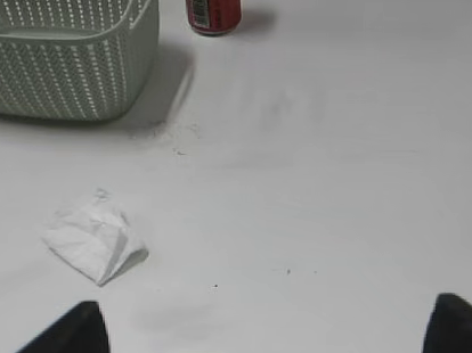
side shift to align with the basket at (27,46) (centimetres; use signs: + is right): -16.4
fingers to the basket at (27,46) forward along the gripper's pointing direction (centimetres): 32.1
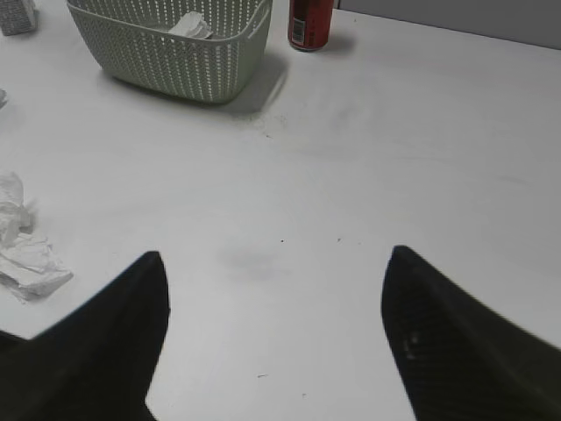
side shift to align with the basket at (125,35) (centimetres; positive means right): -14.2
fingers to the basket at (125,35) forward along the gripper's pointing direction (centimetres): 35.3
